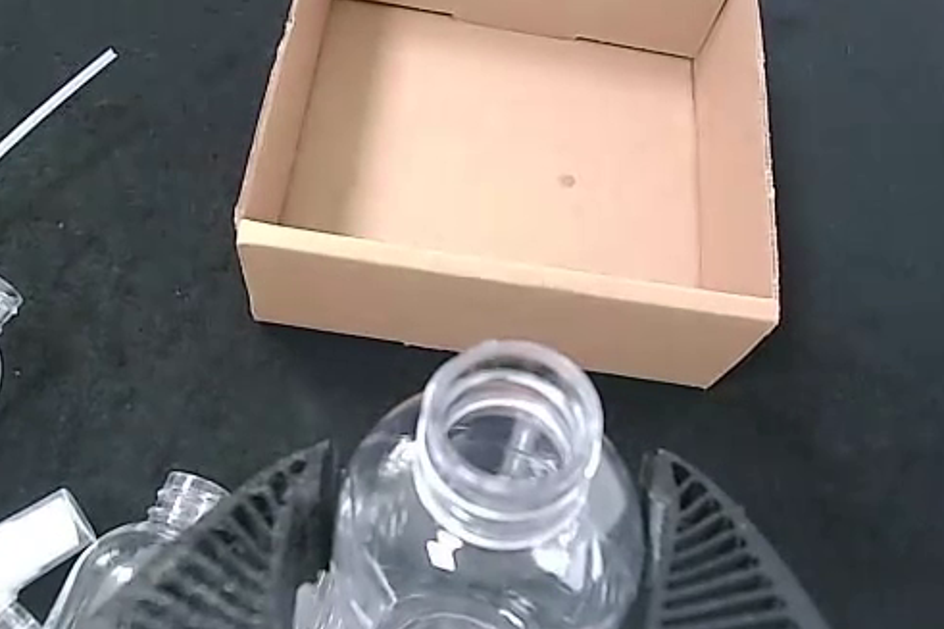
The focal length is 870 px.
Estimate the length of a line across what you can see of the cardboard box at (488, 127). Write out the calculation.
Physical size ≈ 14.9 cm
Edges: (267, 92), (770, 173)
Size in the image = √((770 - 267)² + (173 - 92)²) = 509 px
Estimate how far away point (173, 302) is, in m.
0.281
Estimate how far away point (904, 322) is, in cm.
30.0
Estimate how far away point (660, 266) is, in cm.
29.6
